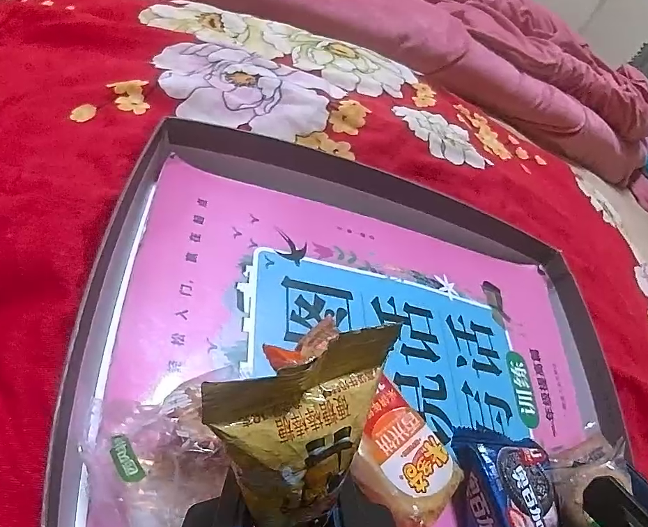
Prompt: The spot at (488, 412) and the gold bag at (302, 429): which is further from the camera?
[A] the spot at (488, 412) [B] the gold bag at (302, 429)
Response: A

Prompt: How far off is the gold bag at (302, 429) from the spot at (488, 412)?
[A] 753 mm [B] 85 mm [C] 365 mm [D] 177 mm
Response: D

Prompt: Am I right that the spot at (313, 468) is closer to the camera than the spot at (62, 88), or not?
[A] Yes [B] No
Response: A

